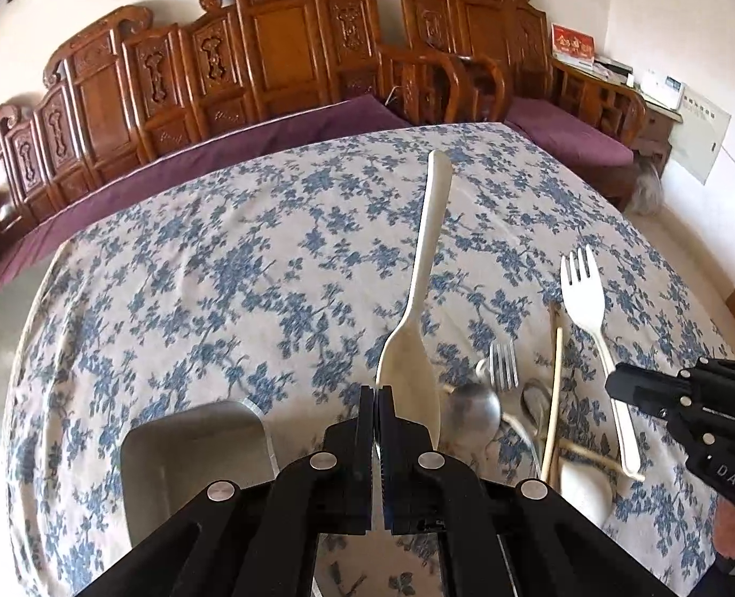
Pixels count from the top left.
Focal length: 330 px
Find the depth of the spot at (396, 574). Estimated at 15.9 centimetres.
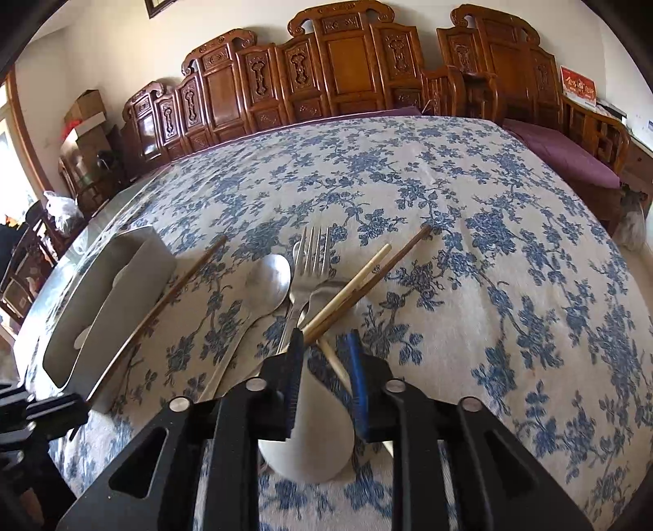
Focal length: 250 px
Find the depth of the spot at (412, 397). Estimated at 7.1 centimetres.
